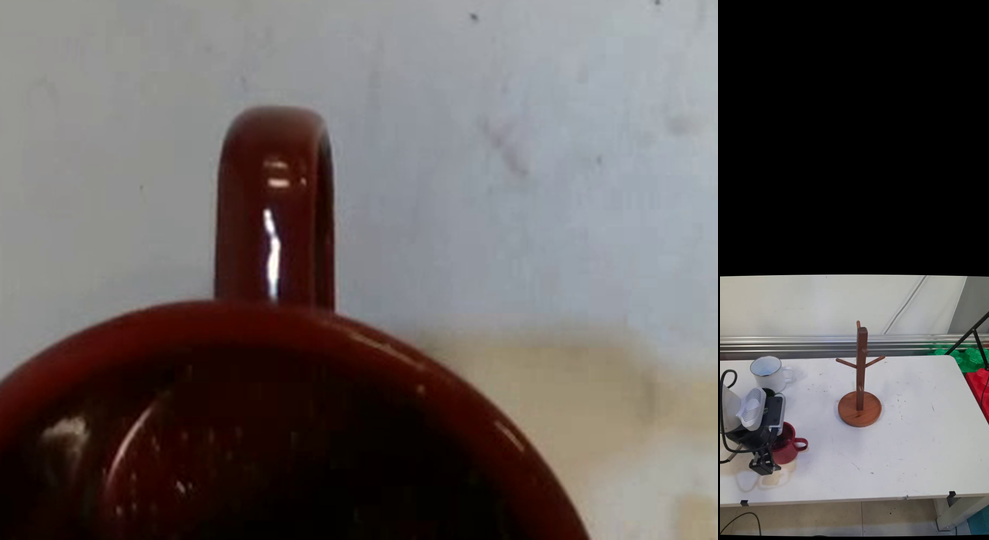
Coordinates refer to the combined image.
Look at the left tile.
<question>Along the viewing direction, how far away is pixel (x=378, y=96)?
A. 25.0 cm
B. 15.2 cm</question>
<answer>A</answer>
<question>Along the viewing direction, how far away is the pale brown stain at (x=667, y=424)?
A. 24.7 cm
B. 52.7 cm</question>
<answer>A</answer>
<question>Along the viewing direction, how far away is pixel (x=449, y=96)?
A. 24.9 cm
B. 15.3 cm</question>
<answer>A</answer>
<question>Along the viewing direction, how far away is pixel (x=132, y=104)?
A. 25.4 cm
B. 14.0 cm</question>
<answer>A</answer>
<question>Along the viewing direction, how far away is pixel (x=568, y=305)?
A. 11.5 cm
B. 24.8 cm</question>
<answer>B</answer>
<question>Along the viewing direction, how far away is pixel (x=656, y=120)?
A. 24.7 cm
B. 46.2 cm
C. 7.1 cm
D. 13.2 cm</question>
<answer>A</answer>
